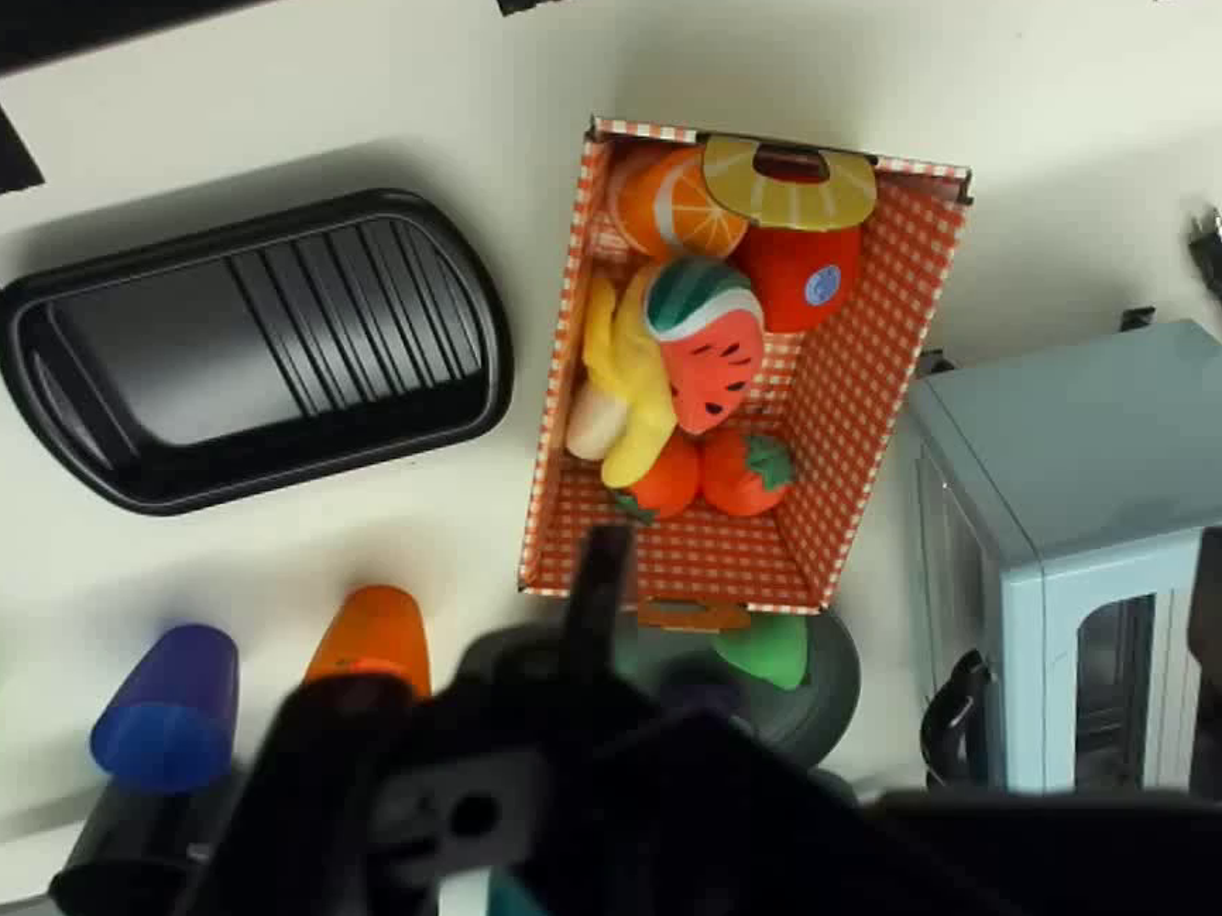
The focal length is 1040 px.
To grasp the watermelon plushy at pixel <702, 309>, the gripper must open about 2 inches.
